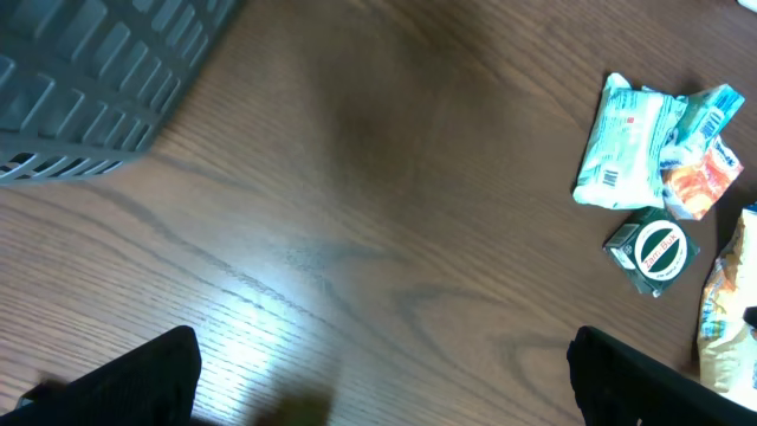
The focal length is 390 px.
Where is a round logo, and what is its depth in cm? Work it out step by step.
Location: (660, 241)
Opposite edges: (660, 220), (660, 279)
Size in pixels = 279 − 220 = 59 px
Actual size ≈ 5.5 cm
Depth = focal length × actual size / size in pixels = 390 × 5.5 / 59 = 36.4 cm
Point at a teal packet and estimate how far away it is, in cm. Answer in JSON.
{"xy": [716, 104], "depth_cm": 33.1}
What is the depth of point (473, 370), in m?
0.354
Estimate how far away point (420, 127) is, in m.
0.342
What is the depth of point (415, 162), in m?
0.342
